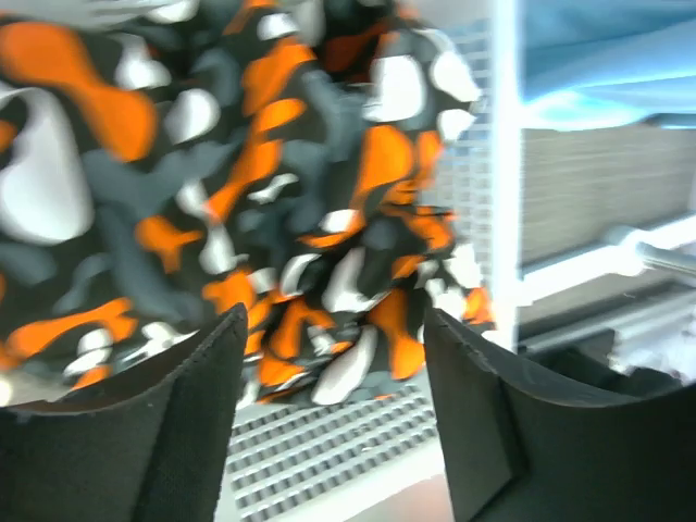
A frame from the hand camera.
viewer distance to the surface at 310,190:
203 millimeters.
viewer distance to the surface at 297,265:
213 millimeters.
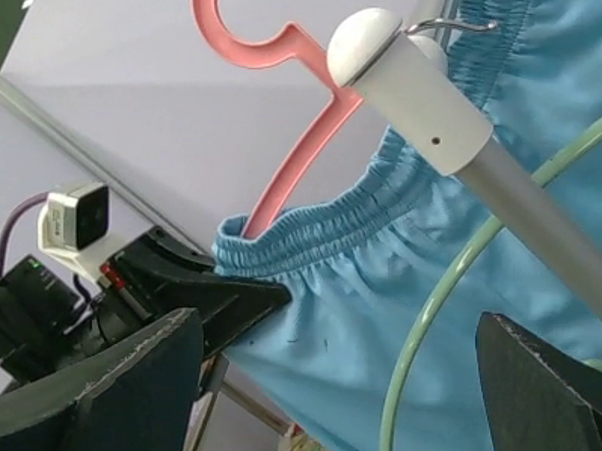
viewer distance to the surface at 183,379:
135 millimeters.
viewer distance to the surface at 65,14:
1054 millimeters.
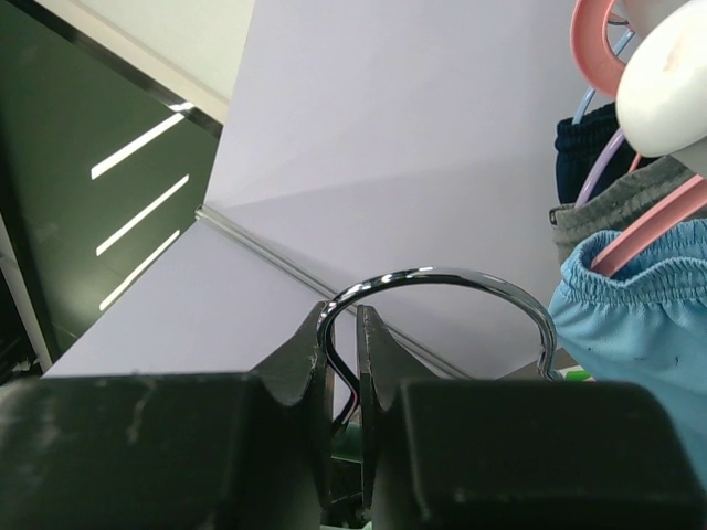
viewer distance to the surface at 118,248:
2356 millimeters.
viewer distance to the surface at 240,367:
1020 millimeters.
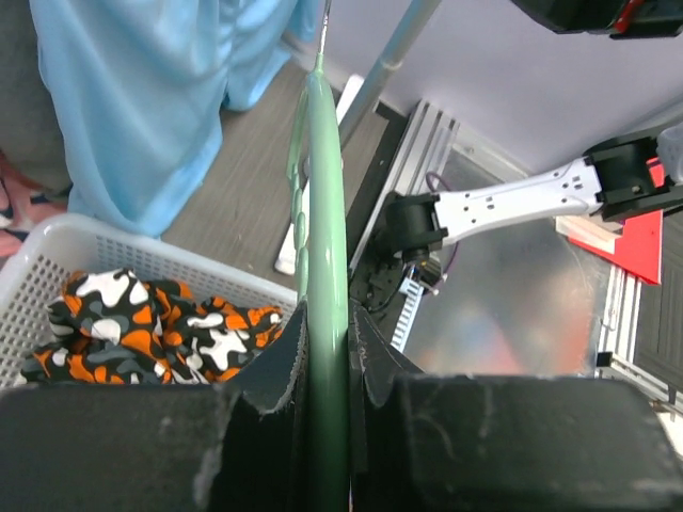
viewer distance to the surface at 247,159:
628 millimeters.
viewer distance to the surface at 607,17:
239 millimeters.
